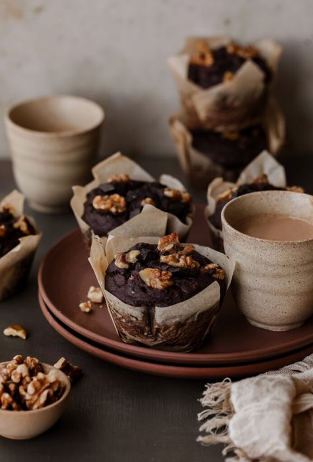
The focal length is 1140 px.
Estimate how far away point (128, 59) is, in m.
1.00
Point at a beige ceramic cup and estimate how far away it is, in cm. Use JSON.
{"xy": [53, 147], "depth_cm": 89.6}
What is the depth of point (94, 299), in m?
0.77
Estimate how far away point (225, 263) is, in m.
0.72
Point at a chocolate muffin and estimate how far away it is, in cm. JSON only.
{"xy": [161, 274], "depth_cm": 69.1}
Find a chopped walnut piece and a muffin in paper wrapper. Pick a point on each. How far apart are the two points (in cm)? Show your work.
Chopped walnut piece: pixel (179, 261), depth ~ 70.3 cm
Muffin in paper wrapper: pixel (163, 319), depth ~ 68.6 cm
Offset in the image plane ~ 3.6 cm
Depth offset = 70.3 - 68.6 = 1.7 cm
Total distance = sqrt(offset in the image plane**2 + depth offset**2) = sqrt(3.6**2 + 1.7**2) = 4.0 cm
